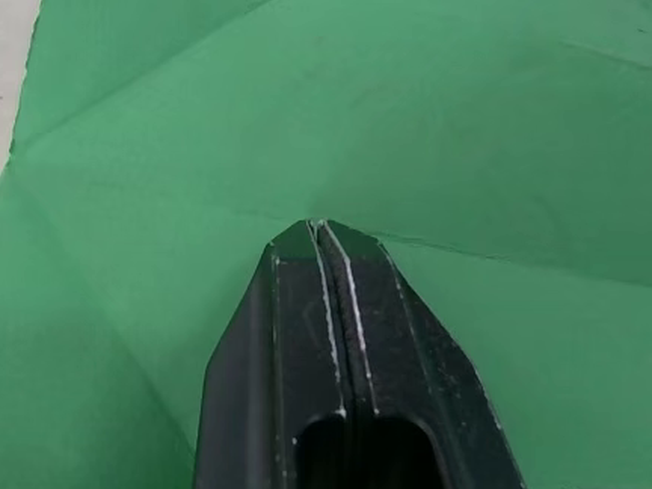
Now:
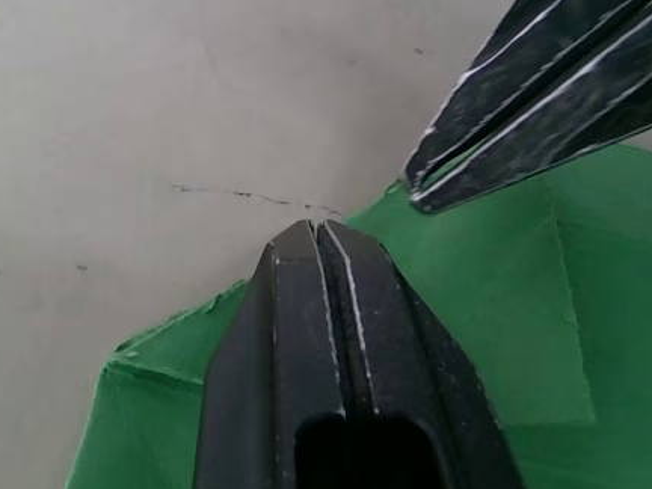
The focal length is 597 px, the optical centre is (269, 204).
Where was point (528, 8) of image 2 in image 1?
moved
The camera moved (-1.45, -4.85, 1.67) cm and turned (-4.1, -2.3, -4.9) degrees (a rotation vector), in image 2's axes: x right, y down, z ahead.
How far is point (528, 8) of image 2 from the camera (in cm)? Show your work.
Match in image 1: it moved, so can't triangulate
Depth ≈ 9.0 cm
